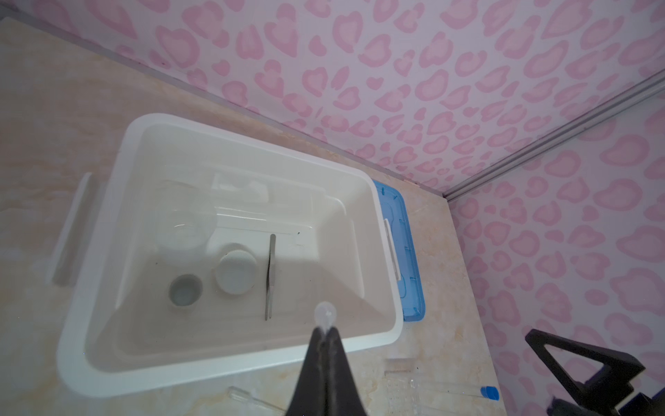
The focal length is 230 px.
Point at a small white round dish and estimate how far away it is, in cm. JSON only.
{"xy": [234, 272], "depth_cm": 36.7}
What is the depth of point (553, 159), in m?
0.65
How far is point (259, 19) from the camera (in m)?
0.42
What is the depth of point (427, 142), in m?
0.67
